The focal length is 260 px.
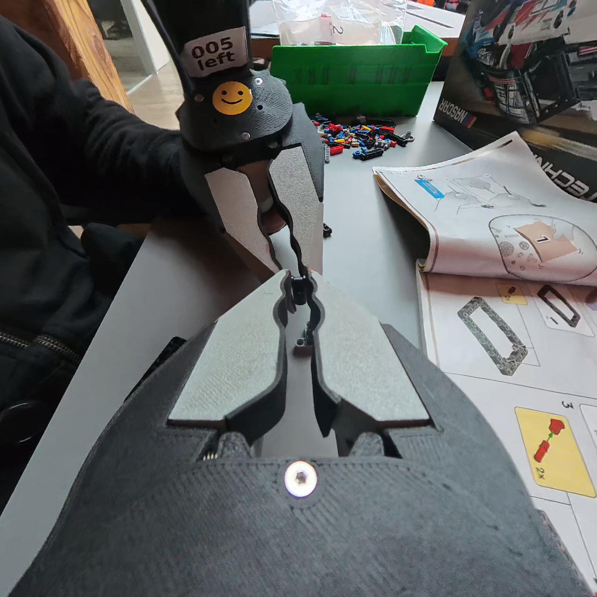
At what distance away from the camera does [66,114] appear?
261 mm

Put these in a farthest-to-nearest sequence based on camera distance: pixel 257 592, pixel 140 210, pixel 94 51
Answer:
pixel 94 51
pixel 140 210
pixel 257 592

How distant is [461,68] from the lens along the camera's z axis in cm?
40.9

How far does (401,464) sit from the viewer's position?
0.05 meters

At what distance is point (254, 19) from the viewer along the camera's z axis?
2.503 ft

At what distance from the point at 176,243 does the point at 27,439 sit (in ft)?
0.65

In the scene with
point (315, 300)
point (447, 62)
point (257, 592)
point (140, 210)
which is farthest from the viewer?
point (447, 62)

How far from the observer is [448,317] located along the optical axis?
215 millimetres

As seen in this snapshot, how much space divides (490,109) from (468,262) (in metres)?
0.32

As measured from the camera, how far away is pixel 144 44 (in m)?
3.36

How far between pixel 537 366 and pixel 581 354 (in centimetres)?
3.7

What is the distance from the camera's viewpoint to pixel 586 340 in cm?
19.8

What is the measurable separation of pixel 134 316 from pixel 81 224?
0.689 feet

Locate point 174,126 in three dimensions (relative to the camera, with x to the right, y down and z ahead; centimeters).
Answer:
(-110.9, -154.9, 237.9)

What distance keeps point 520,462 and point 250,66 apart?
0.972 ft

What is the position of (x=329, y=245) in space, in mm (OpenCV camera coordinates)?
(34, -56, 280)

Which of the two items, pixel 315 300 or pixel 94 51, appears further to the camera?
pixel 94 51

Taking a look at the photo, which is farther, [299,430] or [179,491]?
[299,430]

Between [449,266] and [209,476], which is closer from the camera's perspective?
[209,476]

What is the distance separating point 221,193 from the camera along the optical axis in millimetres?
164

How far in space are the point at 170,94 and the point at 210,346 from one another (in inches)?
157.82

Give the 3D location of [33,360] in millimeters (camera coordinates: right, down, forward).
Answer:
(-192, 45, 192)

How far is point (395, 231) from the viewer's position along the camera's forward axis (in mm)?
292
